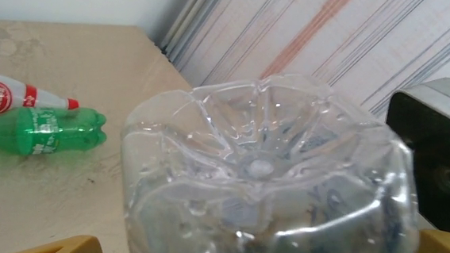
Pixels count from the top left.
Measured against the silver-cased block at (448, 155), the red-banded white bottle at (20, 93) falls to the left in the image.
To line up with the green bottle at (51, 131), the gripper should sidestep left.
The vertical direction in the picture that takes the green bottle at (51, 131) to the red-banded white bottle at (20, 93) is up.
The way the red-banded white bottle at (20, 93) must go, vertically in the frame, to land at the silver-cased block at (448, 155) is down.
toward the silver-cased block at (448, 155), the camera-relative depth direction for the green bottle at (51, 131): closer
toward the silver-cased block at (448, 155), the camera-relative depth direction for the red-banded white bottle at (20, 93): closer
